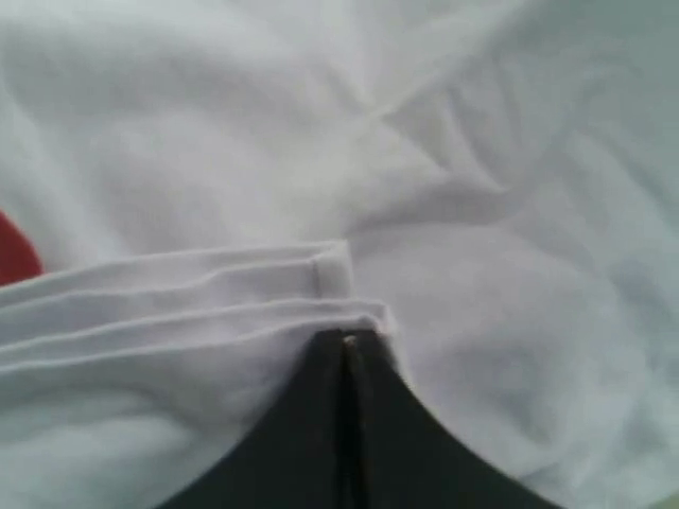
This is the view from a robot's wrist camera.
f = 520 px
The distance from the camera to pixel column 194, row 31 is 139 mm.
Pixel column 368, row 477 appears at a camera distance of 64 mm.
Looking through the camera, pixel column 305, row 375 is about 94 mm away.
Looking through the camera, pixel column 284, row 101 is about 143 mm away.
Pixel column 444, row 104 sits 146 mm from the camera.
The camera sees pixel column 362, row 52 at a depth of 150 mm.
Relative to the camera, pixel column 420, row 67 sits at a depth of 148 mm.
